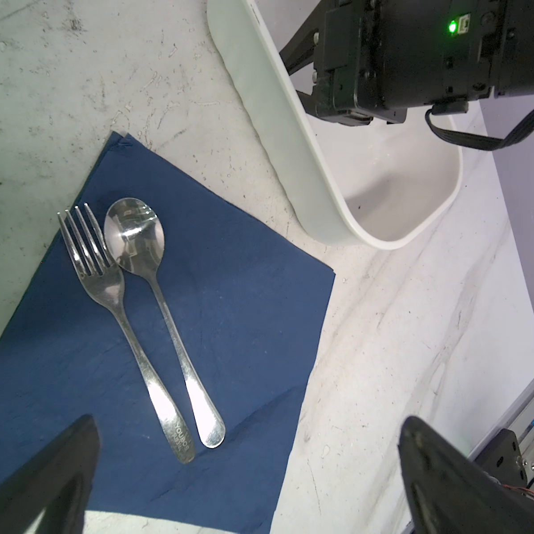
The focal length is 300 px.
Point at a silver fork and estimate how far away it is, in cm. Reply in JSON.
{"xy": [98, 271], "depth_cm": 18.5}
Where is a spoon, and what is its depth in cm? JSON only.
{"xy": [134, 234], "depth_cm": 18.9}
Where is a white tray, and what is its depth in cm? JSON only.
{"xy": [371, 180], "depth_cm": 30.8}
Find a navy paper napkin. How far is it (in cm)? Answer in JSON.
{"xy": [247, 290], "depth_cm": 23.1}
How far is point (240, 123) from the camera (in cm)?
24.5
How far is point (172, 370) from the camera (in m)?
0.200
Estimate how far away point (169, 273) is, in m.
0.206
